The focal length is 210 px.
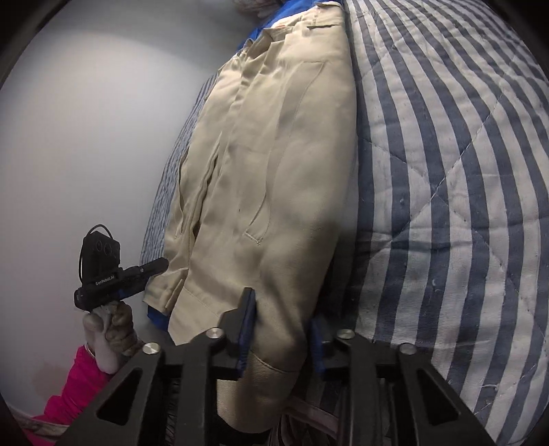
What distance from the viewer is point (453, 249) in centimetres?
7.2

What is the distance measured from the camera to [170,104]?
1.938 feet

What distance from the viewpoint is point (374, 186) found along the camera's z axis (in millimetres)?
115

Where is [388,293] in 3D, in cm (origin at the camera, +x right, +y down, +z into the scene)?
(6.0, 3.0, 9.5)

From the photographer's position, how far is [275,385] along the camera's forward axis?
11.0cm

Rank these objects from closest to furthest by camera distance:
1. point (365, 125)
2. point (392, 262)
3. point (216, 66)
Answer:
1. point (392, 262)
2. point (365, 125)
3. point (216, 66)

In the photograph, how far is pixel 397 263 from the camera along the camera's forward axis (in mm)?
95

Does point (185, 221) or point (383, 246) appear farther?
point (185, 221)

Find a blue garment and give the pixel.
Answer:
(158, 317)

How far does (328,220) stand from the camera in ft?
0.362

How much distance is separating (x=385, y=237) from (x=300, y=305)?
58mm

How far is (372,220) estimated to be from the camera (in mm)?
111

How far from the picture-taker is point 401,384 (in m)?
0.053

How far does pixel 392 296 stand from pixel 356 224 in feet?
0.154

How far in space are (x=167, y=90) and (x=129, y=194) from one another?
0.406 meters

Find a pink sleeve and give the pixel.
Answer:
(79, 381)

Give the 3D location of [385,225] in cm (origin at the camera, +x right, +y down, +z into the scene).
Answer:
(6.2, -0.6, 10.4)

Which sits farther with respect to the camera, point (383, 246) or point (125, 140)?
point (125, 140)

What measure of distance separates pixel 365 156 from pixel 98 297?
0.389 metres
